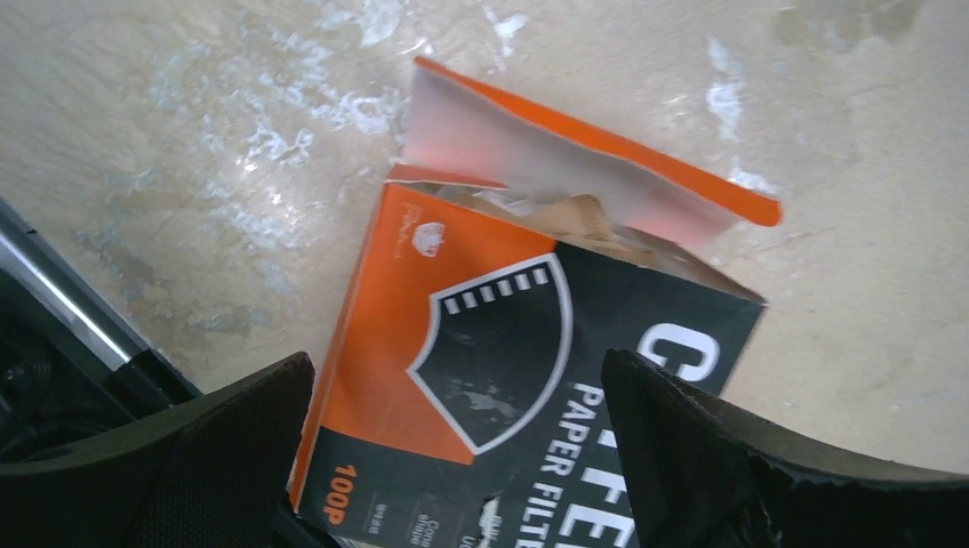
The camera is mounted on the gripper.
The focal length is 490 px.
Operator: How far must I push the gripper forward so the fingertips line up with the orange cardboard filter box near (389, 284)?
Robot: 0.021 m
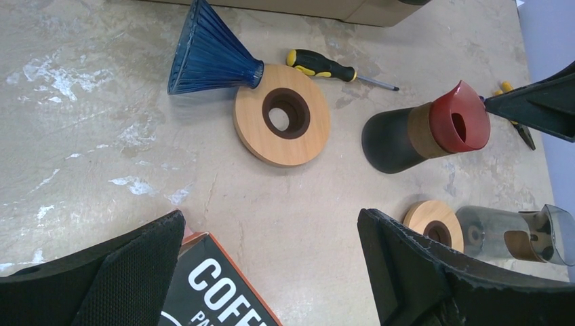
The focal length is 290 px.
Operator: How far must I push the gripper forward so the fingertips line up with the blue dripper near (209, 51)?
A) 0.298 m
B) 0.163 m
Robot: B) 0.163 m
